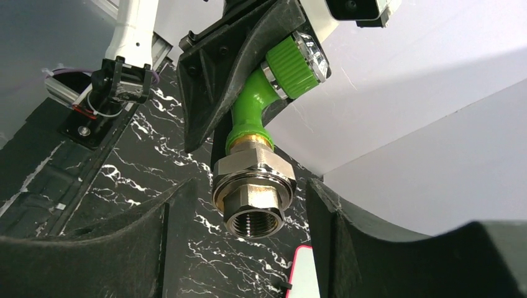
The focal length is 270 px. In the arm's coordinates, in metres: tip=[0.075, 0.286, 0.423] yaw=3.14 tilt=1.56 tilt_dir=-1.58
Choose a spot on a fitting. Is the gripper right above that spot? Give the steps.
Fitting: pixel (255, 181)
Where the gripper would land: (249, 183)
Gap right in the image ≈ -0.017 m (as if seen from straight overhead; perspective puts the point's pixel right of the landing spot)
Gap up in the image ≈ -0.017 m
Image right, in the arm's axes = (cos(yaw), sin(yaw)) = (cos(3.14), sin(3.14)) = (-1.000, 0.002)
Image up, in the arm's axes = (-sin(yaw), cos(yaw)) = (-0.002, -1.000)
Move = gap right × image right + gap up × image up = -0.017 × (-1.000, 0.002) + (-0.017) × (-0.002, -1.000) = (0.017, 0.017) m
Target = tip + move = (0.075, 0.286) + (0.017, 0.017) = (0.092, 0.303) m
Length of the move = √(0.017² + 0.017²) = 0.024 m
Lined up (within 0.02 m)? 0.024 ≥ 0.02, so no
